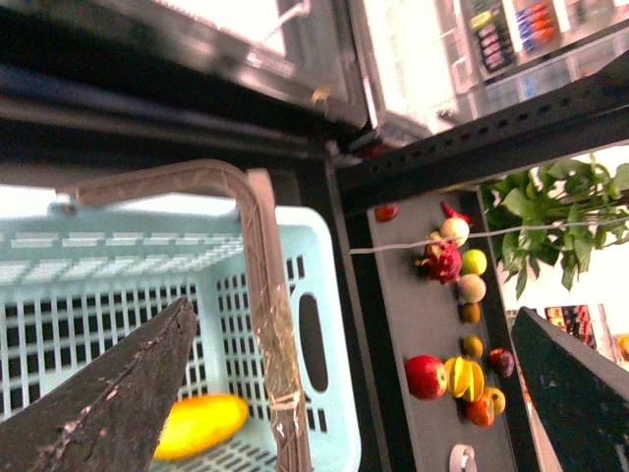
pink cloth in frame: No.
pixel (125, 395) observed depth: 7 centimeters.
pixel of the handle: (264, 296)
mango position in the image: (200, 426)
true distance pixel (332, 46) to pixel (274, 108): 19 centimeters.
